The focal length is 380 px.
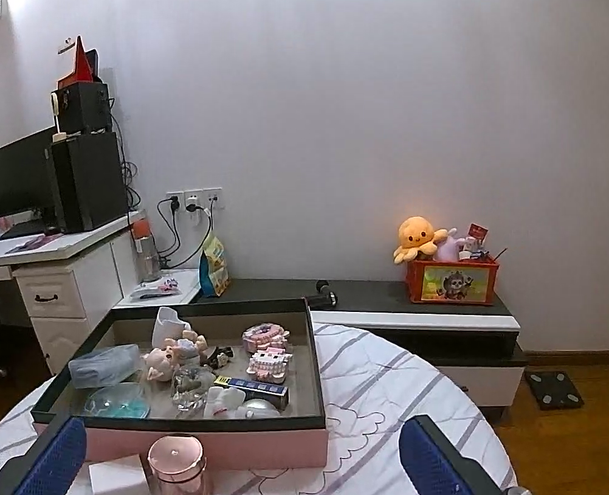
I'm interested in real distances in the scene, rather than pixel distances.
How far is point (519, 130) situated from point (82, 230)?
5.741 feet

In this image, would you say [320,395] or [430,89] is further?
[430,89]

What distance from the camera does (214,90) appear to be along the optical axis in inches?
54.05

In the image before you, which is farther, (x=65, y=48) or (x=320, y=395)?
(x=65, y=48)

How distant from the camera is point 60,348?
1151mm

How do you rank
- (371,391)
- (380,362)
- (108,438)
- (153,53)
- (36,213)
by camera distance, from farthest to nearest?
(36,213)
(153,53)
(380,362)
(371,391)
(108,438)

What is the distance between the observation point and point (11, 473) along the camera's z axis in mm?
54

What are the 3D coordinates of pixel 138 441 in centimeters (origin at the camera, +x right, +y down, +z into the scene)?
(-13.9, 16.4, 26.7)

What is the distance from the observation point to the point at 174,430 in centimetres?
26.7

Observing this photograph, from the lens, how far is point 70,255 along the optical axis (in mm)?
1054

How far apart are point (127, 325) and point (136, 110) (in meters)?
1.256

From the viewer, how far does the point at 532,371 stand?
1.457 metres

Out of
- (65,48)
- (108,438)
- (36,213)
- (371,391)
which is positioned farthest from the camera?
(36,213)

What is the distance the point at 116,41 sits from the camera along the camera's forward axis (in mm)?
1331

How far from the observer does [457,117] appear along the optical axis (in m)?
1.311

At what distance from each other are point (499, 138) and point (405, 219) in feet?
1.745

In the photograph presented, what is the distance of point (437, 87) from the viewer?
128.9 centimetres

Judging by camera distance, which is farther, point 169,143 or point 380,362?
point 169,143

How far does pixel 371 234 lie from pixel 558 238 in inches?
34.03

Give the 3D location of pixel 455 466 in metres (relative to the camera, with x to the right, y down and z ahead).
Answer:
(0.040, 0.051, 0.075)

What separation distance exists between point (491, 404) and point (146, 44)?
1964mm

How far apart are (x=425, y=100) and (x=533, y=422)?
4.218ft

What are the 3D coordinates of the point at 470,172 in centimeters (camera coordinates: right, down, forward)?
(65.6, -31.3, 136.2)
